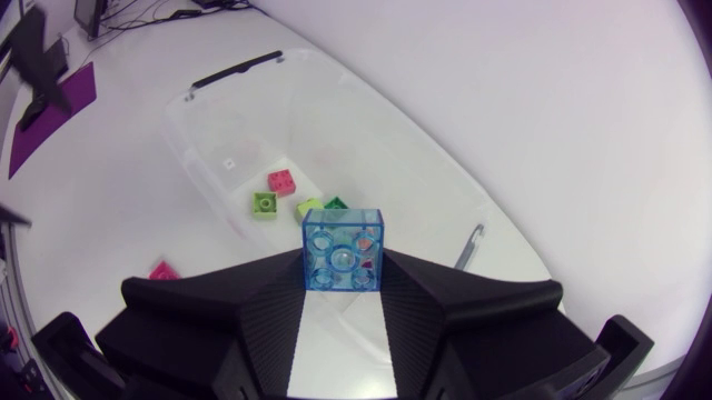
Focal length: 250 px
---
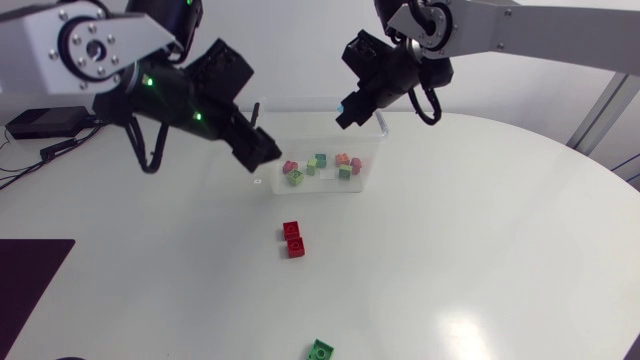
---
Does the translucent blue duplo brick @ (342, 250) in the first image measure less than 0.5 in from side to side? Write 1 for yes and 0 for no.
0
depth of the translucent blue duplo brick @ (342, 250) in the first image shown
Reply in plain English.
Looks like 3.7 in.
